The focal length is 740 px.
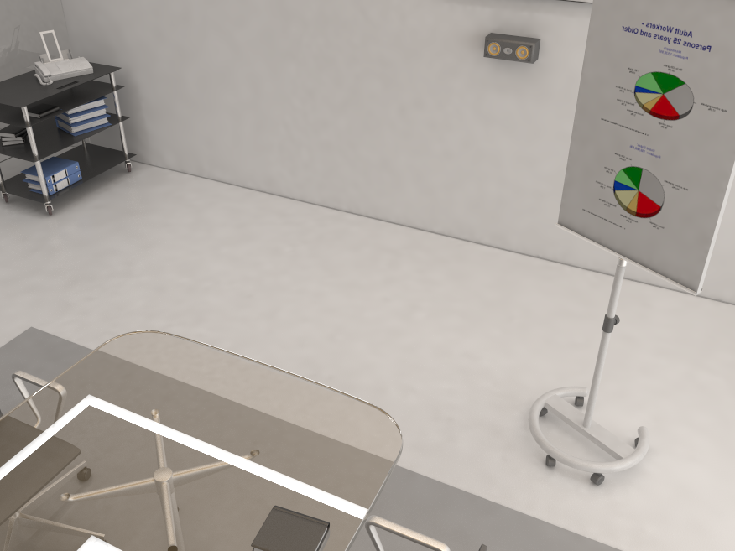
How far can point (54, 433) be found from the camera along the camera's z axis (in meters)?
2.58

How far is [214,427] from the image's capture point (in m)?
2.61

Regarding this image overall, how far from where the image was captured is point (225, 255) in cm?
499

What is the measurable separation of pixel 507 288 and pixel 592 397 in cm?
137

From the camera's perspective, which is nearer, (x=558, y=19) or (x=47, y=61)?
(x=558, y=19)

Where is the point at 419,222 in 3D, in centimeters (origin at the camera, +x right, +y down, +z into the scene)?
(37, -37, 528)

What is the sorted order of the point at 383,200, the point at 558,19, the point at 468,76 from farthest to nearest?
the point at 383,200
the point at 468,76
the point at 558,19

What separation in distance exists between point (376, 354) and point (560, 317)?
1.14 metres

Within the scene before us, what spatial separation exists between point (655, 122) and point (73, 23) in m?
4.84

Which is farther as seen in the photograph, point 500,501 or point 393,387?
point 393,387

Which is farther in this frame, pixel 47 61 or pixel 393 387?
pixel 47 61

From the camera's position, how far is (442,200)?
5.10 m

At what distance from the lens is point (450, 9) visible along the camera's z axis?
443cm

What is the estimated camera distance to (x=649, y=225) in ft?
9.32

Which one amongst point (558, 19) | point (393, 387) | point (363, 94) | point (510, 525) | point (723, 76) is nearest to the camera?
point (723, 76)

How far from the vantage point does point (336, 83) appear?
16.5ft

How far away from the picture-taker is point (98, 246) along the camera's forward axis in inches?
200

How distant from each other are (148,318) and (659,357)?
290 cm

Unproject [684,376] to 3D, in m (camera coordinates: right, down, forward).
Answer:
(1.67, 0.53, 3.97)

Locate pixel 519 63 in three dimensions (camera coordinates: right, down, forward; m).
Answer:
(0.90, -1.26, 4.40)

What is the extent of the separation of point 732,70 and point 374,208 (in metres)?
3.20

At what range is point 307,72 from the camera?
5085 mm

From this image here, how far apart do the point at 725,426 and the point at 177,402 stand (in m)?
2.62
